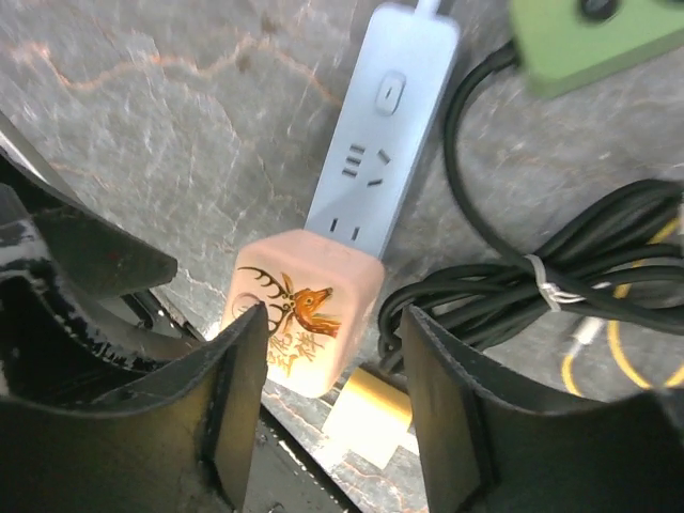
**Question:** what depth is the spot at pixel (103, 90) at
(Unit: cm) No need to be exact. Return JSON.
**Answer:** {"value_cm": 29}

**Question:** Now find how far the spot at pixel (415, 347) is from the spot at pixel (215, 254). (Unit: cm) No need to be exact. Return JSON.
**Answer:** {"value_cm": 19}

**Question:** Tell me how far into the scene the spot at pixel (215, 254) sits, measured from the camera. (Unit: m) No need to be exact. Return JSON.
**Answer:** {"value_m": 0.28}

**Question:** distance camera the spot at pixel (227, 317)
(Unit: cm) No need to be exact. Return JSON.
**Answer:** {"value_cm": 18}

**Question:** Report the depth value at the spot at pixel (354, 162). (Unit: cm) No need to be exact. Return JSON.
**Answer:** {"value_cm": 21}

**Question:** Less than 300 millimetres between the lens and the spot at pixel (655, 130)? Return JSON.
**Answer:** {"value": true}

